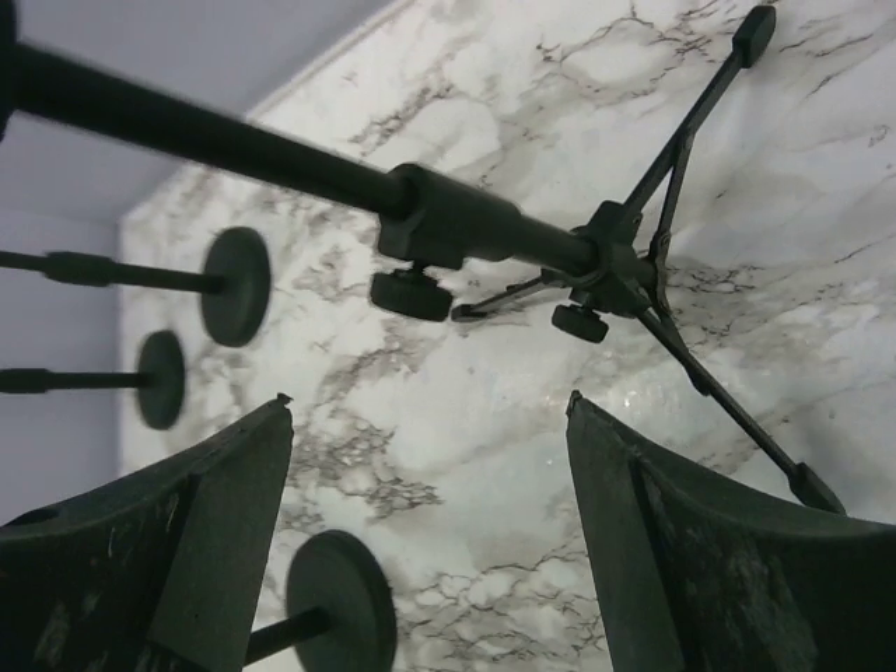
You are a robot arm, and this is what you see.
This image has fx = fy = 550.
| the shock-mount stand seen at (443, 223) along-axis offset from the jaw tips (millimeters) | 25 |
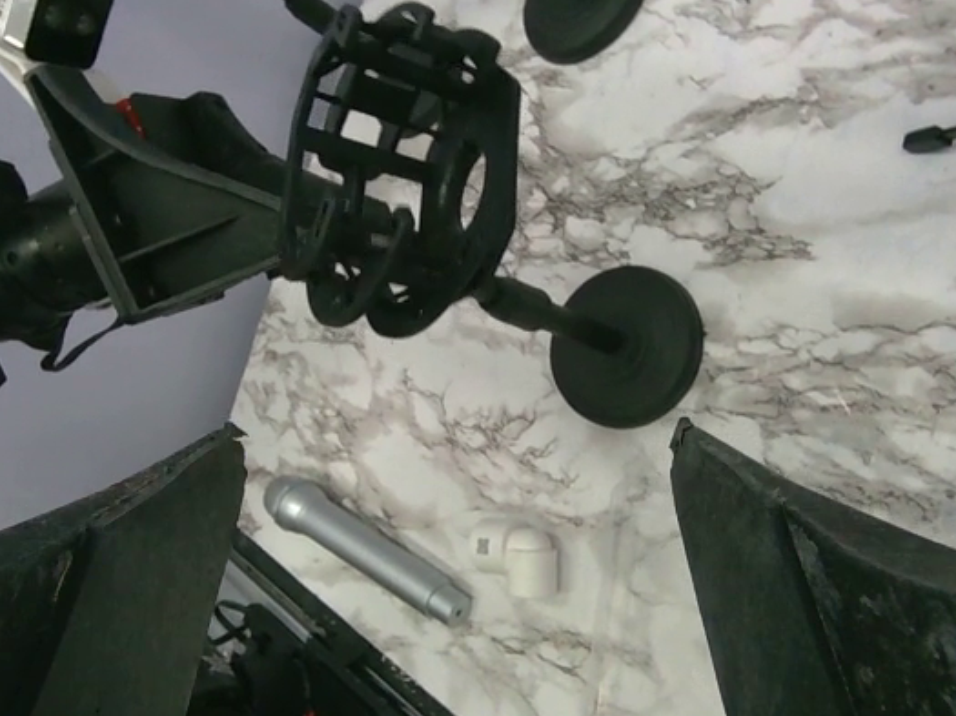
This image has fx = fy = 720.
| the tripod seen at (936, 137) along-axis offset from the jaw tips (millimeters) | 242 |
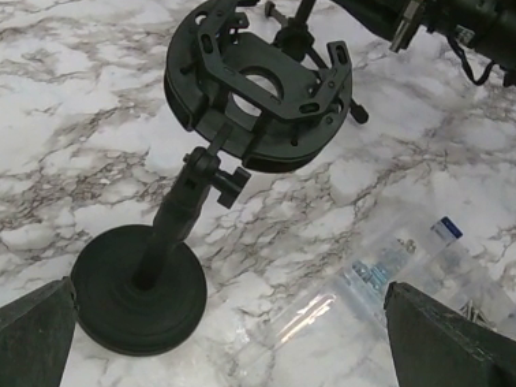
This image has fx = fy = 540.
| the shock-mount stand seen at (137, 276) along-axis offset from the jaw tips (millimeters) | 153 |
